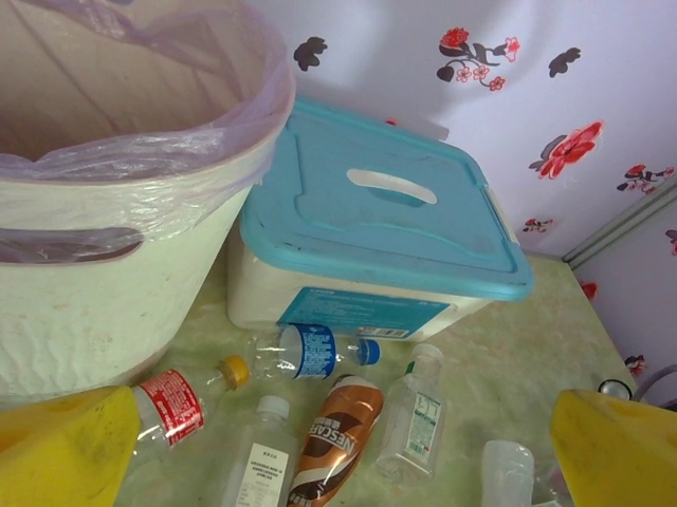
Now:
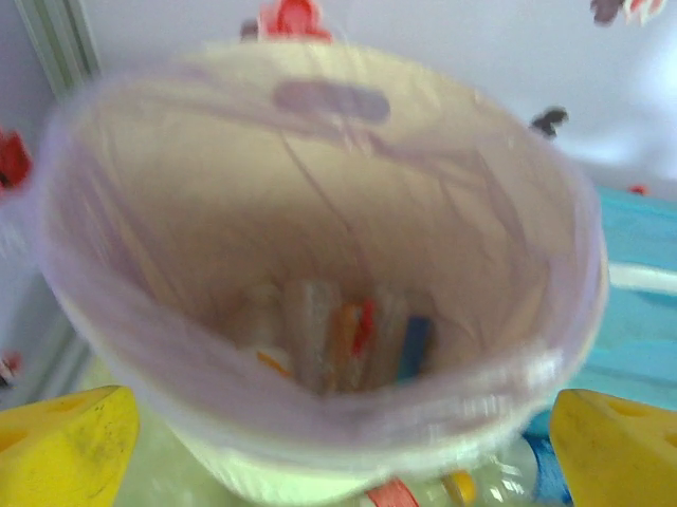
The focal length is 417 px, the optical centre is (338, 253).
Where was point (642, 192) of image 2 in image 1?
[394, 124]
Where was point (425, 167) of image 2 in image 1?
[176, 53]
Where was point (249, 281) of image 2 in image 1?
out of view
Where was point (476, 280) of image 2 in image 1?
hidden
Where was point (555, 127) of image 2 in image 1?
[318, 56]
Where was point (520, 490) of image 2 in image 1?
[287, 366]
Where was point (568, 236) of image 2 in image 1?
[260, 79]
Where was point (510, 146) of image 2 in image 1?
[236, 22]
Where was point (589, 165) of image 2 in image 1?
[351, 95]
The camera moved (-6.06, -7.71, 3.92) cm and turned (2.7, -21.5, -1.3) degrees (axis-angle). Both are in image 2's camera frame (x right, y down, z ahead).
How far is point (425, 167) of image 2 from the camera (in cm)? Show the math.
Match in image 1: (176, 53)
Lens distortion: small
Without the rotation = (176, 53) rotated by (-2.7, 21.5, 1.3) degrees = (345, 87)
Disparity in x = 345 - 425 = -80 px
Pixels from centre = 345 - 338 = 7 px
Depth = (focal length * move right - pixels from centre * move ahead) / disparity = (417 * (-6.06) - 7 * 3.92) / (-80) = (-2527.02 - 27.44) / (-80) = -2554.46 / (-80) = 31.9 cm
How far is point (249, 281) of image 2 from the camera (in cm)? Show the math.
Match in image 1: out of view, so can't triangulate
Depth: about 43.5 cm
